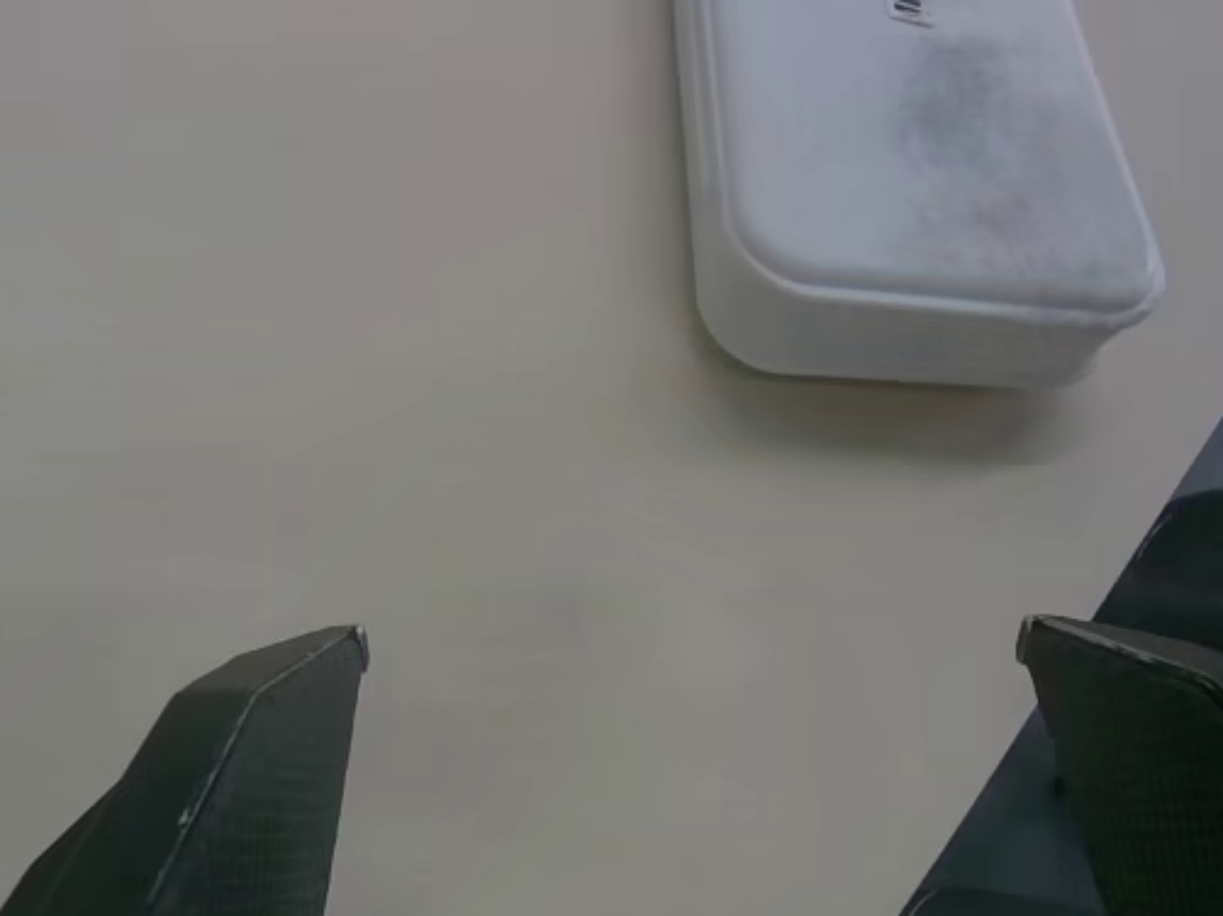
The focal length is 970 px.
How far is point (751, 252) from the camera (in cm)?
16.3
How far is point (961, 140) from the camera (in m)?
0.178
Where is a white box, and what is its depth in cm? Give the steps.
Location: (914, 198)
Opposite edges: (690, 192), (1136, 192)
Span in pixels = 1136 - 690 = 446 px
Physical span ≈ 8.4 cm
Depth = focal length · physical span / span in pixels = 970 · 8.4 / 446 = 18.3 cm
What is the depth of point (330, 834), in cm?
8.8
